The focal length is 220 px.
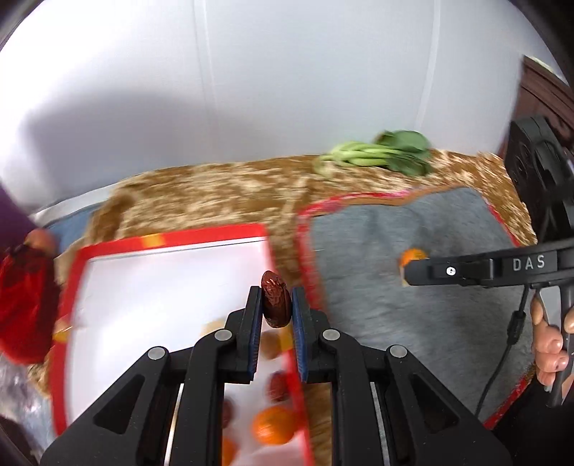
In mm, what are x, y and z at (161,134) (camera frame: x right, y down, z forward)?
(-190, -169, 305)

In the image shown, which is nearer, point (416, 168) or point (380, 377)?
point (380, 377)

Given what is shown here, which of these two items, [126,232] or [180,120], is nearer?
[126,232]

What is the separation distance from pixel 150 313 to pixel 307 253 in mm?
184

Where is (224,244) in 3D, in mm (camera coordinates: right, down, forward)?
(-61, 11, 256)

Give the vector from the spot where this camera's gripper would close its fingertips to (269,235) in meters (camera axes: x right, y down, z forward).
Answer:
(-0.008, -0.035, 0.131)

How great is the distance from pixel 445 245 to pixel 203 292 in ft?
1.05

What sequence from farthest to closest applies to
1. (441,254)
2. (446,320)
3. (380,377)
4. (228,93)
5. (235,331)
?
1. (228,93)
2. (441,254)
3. (446,320)
4. (235,331)
5. (380,377)

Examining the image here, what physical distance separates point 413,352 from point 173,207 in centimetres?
35.5

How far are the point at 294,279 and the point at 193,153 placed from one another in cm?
27.5

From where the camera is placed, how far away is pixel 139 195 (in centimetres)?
29.9

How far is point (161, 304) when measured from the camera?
205 millimetres

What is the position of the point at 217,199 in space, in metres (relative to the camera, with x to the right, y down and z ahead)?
(-0.083, -0.051, 0.302)

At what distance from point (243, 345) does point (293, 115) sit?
0.34 metres

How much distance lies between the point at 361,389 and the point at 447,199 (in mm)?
375

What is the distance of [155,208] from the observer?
294 millimetres

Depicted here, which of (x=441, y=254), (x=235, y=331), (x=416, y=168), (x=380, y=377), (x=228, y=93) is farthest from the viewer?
(x=416, y=168)

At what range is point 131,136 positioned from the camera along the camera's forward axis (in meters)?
0.29

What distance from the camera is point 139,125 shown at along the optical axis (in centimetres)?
28.1

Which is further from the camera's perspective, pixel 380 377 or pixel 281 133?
pixel 281 133

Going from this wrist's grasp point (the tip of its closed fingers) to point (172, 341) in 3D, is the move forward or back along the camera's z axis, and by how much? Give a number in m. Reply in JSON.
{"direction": "forward", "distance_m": 0.049}

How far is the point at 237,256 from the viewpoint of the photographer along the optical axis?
0.809 feet

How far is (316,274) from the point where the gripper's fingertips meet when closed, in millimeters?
104

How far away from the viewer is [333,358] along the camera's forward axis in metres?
0.07

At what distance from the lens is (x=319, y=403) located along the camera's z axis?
146 mm

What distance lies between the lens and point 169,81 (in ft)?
0.79

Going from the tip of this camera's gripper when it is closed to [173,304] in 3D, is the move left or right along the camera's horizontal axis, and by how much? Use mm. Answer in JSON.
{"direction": "left", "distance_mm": 108}
